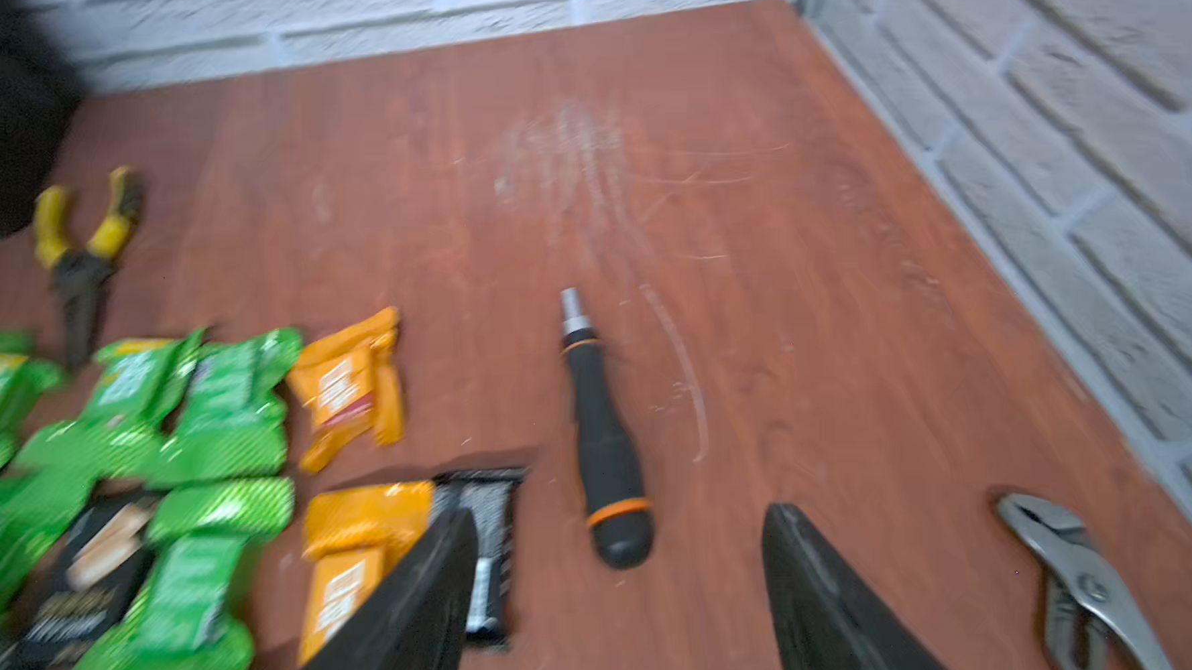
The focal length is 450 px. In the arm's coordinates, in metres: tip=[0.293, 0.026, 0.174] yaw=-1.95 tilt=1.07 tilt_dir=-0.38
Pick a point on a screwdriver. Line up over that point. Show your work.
Screwdriver: pixel (619, 510)
Spot straight below the gripper: (625, 584)
Error right in the image ≈ -0.004 m
Error up in the image ≈ 0.026 m
Image right, in the arm's axes = (cos(yaw), sin(yaw)) = (cos(-1.95), sin(-1.95)) = (-0.370, -0.929)
Image up, in the arm's axes = (-sin(yaw), cos(yaw)) = (0.929, -0.370)
Move = error right · image right + error up · image up = -0.004 · (-0.370, -0.929) + 0.026 · (0.929, -0.370) = (0.026, -0.006) m
Target = tip + move = (0.293, 0.026) + (0.026, -0.006) = (0.319, 0.020) m
Length of the move = √(0.026² + (-0.006)²) = 0.027 m
Lined up before the move (within 0.02 m)? 0.027 ≥ 0.02, so no
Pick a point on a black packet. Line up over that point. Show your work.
Black packet: pixel (480, 490)
Spot straight below the gripper: (625, 584)
Error right in the image ≈ -0.076 m
Error up in the image ≈ 0.036 m
Image right, in the arm's axes = (cos(yaw), sin(yaw)) = (cos(-1.95), sin(-1.95)) = (-0.370, -0.929)
Image up, in the arm's axes = (-sin(yaw), cos(yaw)) = (0.929, -0.370)
Move = error right · image right + error up · image up = -0.076 · (-0.370, -0.929) + 0.036 · (0.929, -0.370) = (0.062, 0.057) m
Target = tip + move = (0.293, 0.026) + (0.062, 0.057) = (0.355, 0.083) m
Length of the move = √(0.062² + 0.057²) = 0.084 m
Lined up before the move (within 0.02 m)? 0.084 ≥ 0.02, so no
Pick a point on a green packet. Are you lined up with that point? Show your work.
Green packet: pixel (230, 434)
Spot straight below the gripper: (625, 584)
Error right in the image ≈ -0.225 m
Error up in the image ≈ 0.062 m
Image right, in the arm's axes = (cos(yaw), sin(yaw)) = (cos(-1.95), sin(-1.95)) = (-0.370, -0.929)
Image up, in the arm's axes = (-sin(yaw), cos(yaw)) = (0.929, -0.370)
Move = error right · image right + error up · image up = -0.225 · (-0.370, -0.929) + 0.062 · (0.929, -0.370) = (0.141, 0.186) m
Target = tip + move = (0.293, 0.026) + (0.141, 0.186) = (0.434, 0.212) m
Length of the move = √(0.141² + 0.186²) = 0.233 m
Lined up (within 0.02 m)? 0.233 ≥ 0.02, so no
